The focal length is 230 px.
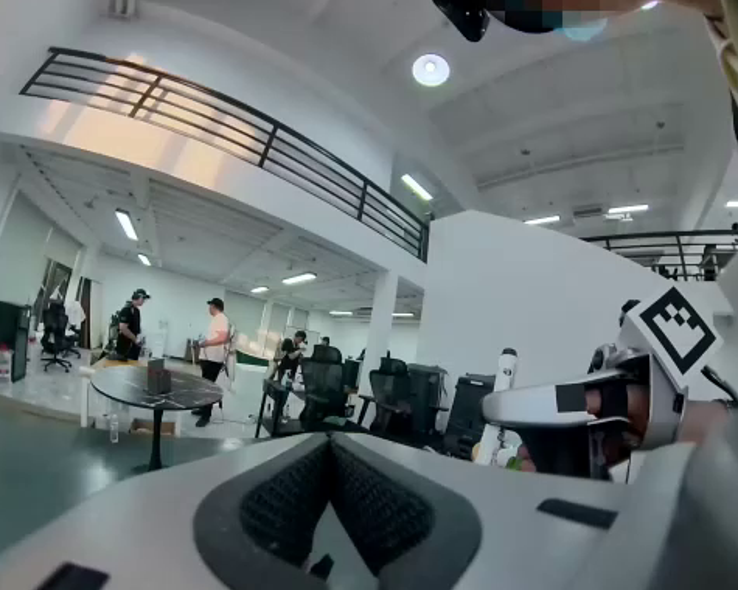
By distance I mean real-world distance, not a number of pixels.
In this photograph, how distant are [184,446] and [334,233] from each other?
293.6 centimetres

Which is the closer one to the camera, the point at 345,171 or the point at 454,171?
the point at 345,171

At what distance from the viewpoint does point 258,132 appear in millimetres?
2496

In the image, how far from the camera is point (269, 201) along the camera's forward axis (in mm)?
2369

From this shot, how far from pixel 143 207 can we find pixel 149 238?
194.7cm

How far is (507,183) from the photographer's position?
585.0cm

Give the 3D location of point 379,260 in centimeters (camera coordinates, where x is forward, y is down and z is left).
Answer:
(354.5, -52.6, -16.7)

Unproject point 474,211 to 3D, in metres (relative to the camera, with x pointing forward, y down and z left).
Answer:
(4.071, -1.491, -1.905)

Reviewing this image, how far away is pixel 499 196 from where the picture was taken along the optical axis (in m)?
6.387

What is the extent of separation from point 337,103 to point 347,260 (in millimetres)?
2758

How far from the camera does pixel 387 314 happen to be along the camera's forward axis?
3.583m

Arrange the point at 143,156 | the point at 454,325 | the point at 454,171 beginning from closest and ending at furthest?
the point at 143,156 → the point at 454,325 → the point at 454,171

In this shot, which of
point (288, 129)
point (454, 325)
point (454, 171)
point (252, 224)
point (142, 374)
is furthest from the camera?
point (454, 171)

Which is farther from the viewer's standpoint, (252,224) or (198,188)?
(252,224)

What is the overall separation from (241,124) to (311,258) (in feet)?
8.301

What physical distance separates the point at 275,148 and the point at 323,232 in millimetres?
1277

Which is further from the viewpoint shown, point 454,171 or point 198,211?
point 454,171

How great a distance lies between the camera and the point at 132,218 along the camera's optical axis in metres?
2.787

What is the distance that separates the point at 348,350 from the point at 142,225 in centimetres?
643.8

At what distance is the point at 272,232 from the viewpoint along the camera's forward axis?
3381mm

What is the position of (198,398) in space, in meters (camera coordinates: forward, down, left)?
(1.028, 0.584, 0.960)

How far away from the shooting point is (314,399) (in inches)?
66.02

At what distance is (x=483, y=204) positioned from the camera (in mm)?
6680
